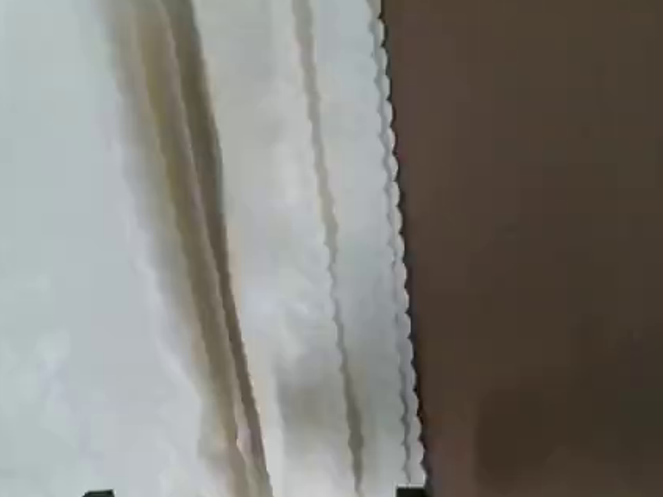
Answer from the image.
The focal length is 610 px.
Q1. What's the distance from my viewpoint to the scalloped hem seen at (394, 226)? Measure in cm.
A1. 16.7 centimetres

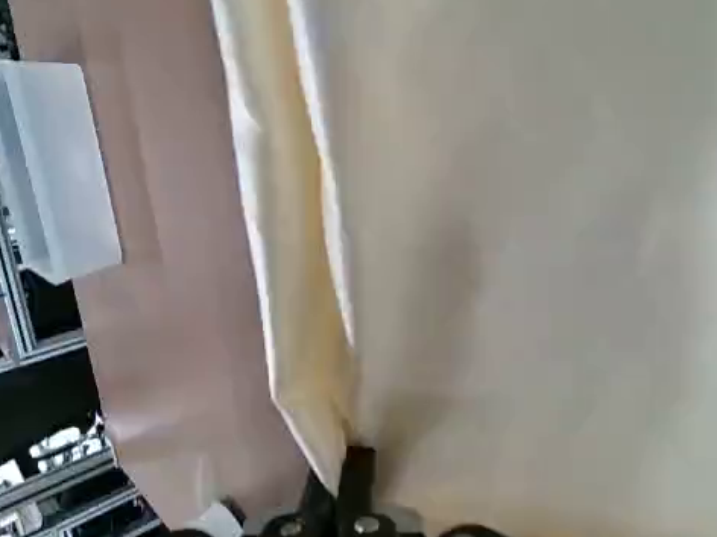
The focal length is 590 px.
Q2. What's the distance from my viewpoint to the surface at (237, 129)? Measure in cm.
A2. 16.9 centimetres

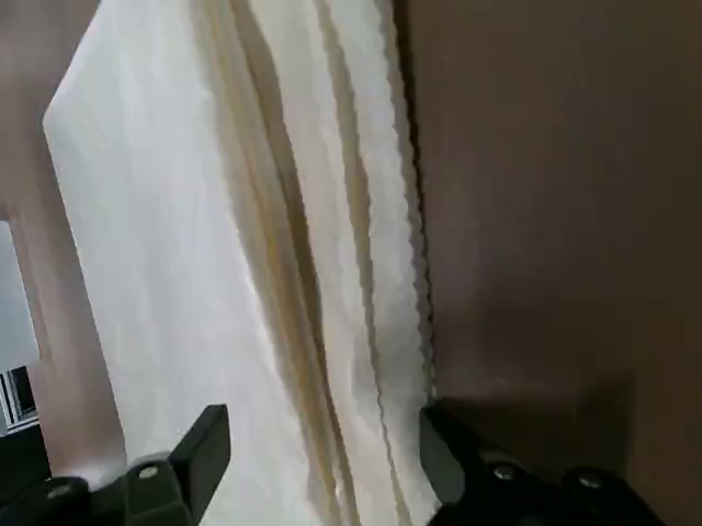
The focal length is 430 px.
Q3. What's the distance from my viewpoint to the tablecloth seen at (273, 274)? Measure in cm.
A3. 17.8 centimetres

